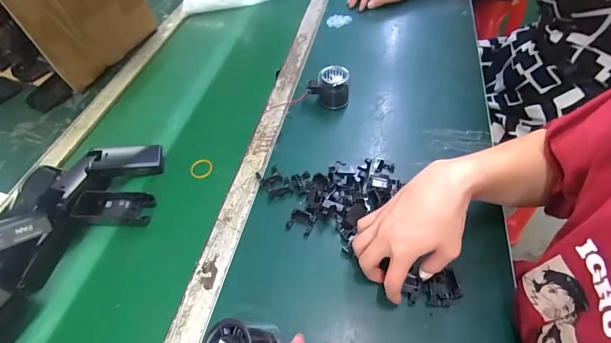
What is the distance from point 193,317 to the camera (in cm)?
38.4

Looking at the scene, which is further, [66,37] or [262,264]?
[66,37]

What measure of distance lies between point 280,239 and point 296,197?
0.068 metres

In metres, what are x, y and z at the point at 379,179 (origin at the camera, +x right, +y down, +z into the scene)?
(0.110, 0.012, 0.480)

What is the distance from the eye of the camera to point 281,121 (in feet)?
1.887

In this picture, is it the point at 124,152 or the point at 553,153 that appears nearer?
the point at 553,153

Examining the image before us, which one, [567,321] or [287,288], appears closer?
[567,321]

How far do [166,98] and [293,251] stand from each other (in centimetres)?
43.0

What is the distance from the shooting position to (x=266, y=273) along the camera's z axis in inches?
16.40

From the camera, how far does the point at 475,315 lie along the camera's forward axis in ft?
1.231

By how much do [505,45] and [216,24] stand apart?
737 millimetres

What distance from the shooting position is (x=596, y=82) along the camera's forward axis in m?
0.656

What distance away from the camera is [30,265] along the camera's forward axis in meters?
0.426

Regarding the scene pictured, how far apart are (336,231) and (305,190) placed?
76 mm

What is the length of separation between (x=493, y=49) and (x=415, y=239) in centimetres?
73.7

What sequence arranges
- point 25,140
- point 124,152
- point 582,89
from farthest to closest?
point 582,89
point 25,140
point 124,152

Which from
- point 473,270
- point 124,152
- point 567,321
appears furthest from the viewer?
point 124,152

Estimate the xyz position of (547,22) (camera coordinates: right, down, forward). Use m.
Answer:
(0.513, -0.316, 0.693)

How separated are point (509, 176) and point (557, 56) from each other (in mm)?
526

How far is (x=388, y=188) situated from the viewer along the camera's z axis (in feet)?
1.510

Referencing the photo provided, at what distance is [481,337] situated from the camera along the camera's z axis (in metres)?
0.364

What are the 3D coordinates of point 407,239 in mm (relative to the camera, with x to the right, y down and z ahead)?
(103, 69, 328)

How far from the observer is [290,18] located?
910 mm
